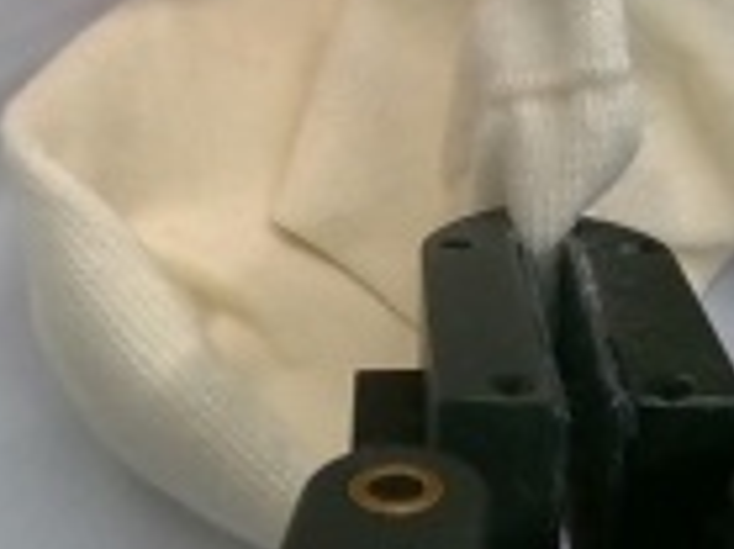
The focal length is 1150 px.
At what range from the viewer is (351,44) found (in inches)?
5.47

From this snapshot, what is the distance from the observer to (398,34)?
0.138 m

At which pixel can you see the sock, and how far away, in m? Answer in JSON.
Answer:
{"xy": [414, 161], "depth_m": 0.134}

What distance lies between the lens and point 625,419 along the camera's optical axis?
0.250 ft

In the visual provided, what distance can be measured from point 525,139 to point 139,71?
43 mm

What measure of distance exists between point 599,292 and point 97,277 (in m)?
0.042

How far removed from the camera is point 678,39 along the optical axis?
0.164 meters

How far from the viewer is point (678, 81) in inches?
6.43

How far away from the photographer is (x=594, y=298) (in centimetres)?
9.2

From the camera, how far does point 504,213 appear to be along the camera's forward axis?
110 mm

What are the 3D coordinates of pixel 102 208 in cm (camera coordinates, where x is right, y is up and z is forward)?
(-2.2, 0.6, 9.9)

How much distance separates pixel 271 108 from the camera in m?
0.142

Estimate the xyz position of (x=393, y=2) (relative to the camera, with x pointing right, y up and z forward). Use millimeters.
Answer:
(3, 33, 139)

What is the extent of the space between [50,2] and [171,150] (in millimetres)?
42
